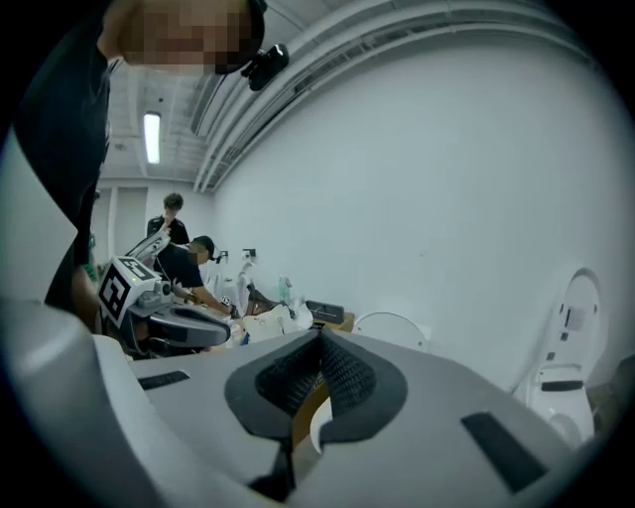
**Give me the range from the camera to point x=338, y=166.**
92.3cm

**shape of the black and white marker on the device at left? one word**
Square

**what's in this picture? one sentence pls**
A fisheye view from a gripper with black textured jaws in a white room, with people in dark clothes on the left and white toilet seats or lids along the wall on the right.

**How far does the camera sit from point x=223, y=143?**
158.7cm

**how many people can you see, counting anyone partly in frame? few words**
Three people

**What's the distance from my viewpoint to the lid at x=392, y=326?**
55.9cm

